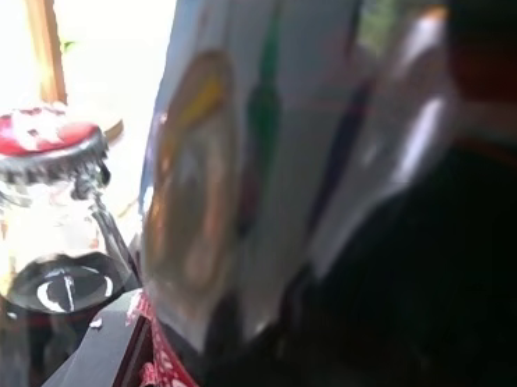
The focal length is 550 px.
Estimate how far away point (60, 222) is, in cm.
13.9
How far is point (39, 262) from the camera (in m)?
0.142
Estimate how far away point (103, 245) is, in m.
0.151
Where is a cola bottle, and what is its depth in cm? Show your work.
Position in the image: (66, 266)
Edges: (1, 268), (130, 257)
Span in the image = sqrt((130 - 1)^2 + (268 - 257)^2) = 129 px
Physical span ≈ 3.4 cm
Distance from the camera = focal length * physical span / span in the image = 550 * 3.4 / 129 = 14.5 cm
